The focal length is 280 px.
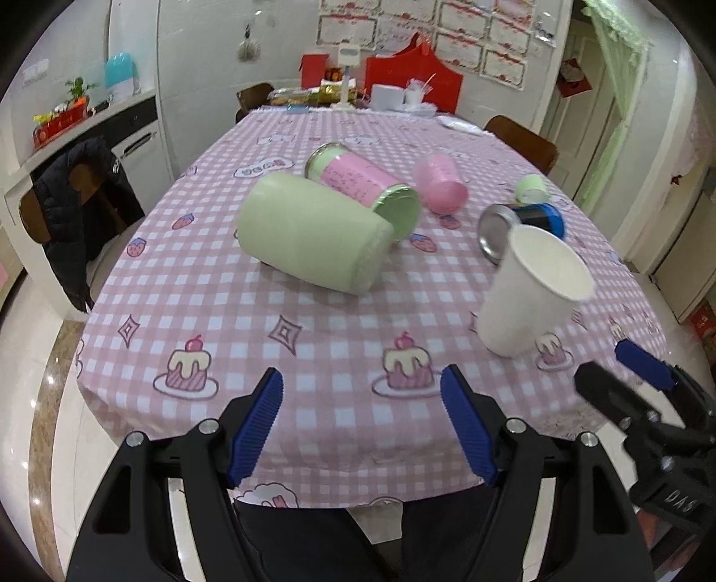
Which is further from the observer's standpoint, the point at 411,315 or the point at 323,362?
the point at 411,315

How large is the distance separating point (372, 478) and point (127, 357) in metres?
0.302

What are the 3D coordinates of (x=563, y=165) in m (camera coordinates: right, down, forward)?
(1.727, -1.138, 1.665)

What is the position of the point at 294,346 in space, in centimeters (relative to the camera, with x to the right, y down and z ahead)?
(-4.6, 3.3, 18.9)

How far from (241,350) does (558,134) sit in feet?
8.718

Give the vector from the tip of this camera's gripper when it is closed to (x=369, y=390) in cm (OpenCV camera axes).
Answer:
(0.6, 2.5, 4.4)

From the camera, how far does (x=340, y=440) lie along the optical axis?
153 mm

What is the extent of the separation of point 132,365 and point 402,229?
0.268 meters

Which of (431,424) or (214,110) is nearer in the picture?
(431,424)

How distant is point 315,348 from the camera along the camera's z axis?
190 mm

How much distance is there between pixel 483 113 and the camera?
1136mm

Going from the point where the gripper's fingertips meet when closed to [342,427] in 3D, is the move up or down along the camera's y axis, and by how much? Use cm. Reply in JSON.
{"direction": "down", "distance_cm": 4.4}

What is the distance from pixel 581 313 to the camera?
24.7 centimetres

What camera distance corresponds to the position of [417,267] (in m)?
0.257

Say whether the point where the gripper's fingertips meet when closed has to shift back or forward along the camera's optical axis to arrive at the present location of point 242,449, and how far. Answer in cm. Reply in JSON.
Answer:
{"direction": "back", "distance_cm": 6.0}

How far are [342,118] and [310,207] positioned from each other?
0.618 m

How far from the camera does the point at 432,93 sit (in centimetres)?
90.8

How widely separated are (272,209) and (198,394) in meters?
0.138

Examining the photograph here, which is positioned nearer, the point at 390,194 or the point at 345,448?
the point at 345,448

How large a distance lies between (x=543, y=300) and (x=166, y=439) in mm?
200

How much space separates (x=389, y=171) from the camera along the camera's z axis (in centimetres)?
40.3

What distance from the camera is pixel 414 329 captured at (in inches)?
8.28

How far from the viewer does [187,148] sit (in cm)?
112.3

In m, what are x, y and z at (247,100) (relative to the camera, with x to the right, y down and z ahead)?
(-0.360, -0.631, 0.653)

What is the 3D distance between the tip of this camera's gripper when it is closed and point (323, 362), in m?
0.059

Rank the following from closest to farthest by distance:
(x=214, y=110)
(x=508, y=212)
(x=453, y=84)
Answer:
(x=508, y=212)
(x=453, y=84)
(x=214, y=110)

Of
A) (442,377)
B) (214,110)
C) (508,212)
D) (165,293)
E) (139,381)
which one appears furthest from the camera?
(214,110)
